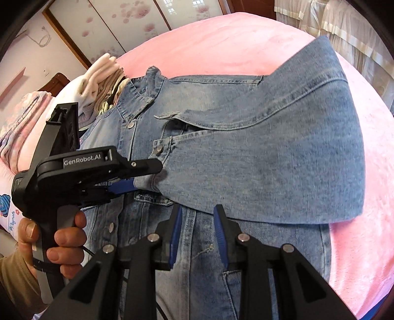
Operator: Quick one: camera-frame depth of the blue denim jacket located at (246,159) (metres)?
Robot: Estimated at 0.161 m.
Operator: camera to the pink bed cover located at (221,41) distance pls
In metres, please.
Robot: Around 0.373 m.
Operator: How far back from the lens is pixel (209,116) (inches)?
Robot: That's 8.3 in.
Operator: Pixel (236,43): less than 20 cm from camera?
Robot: No
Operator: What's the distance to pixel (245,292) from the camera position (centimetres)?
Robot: Depth: 4.3 cm.
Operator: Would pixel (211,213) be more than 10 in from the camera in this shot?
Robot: No
